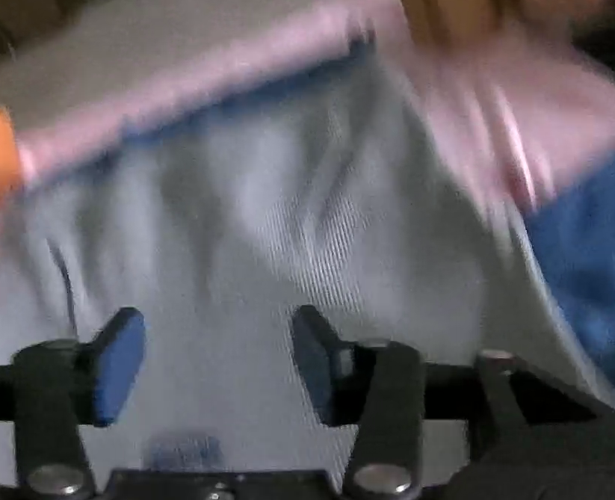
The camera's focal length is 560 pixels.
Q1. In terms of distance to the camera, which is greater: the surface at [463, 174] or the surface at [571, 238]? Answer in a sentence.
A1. For the surface at [463, 174] versus the surface at [571, 238], the deeper object is the surface at [463, 174].

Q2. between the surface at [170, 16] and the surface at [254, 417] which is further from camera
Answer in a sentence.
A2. From the camera's viewpoint, the farther of the surface at [170, 16] and the surface at [254, 417] is the surface at [170, 16].

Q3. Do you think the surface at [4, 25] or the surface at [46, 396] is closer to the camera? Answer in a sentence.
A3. Looking at the surface at [4, 25] and the surface at [46, 396], the camera sits closer to the surface at [46, 396].

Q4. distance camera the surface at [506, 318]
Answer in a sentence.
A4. The distance from the camera to the surface at [506, 318] is 287 mm.

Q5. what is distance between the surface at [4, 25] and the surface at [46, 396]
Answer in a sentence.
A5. Going straight from the surface at [4, 25] to the surface at [46, 396] covers 2540 mm.

